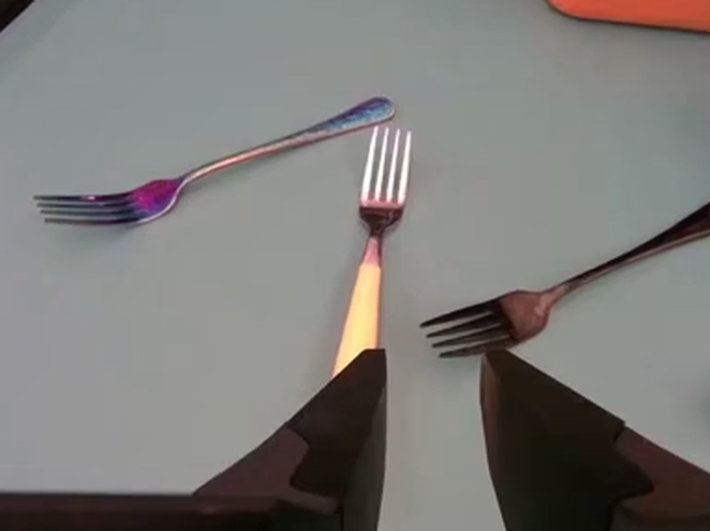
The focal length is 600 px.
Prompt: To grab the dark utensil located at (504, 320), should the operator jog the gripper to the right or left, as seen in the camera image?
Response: right

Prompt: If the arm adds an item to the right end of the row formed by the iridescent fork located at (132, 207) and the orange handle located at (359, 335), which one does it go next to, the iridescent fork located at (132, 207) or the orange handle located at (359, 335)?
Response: the orange handle

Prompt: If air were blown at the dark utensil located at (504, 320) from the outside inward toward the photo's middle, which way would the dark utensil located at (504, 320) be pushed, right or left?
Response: left

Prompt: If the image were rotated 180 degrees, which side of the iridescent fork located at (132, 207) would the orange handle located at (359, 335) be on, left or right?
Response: left

